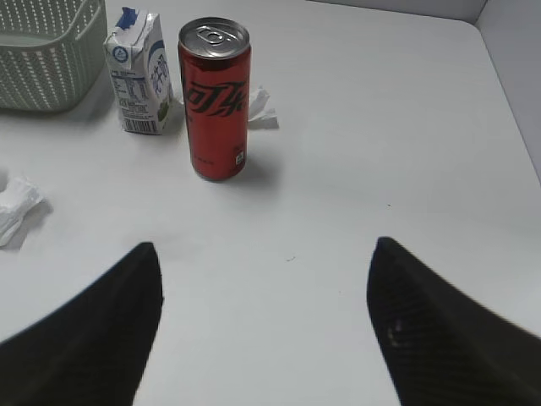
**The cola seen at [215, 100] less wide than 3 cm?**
no

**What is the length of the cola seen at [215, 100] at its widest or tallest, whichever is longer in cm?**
roughly 15.0 cm

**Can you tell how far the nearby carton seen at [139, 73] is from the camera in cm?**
roughly 37.7 cm

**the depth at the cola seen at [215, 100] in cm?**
roughly 32.9 cm

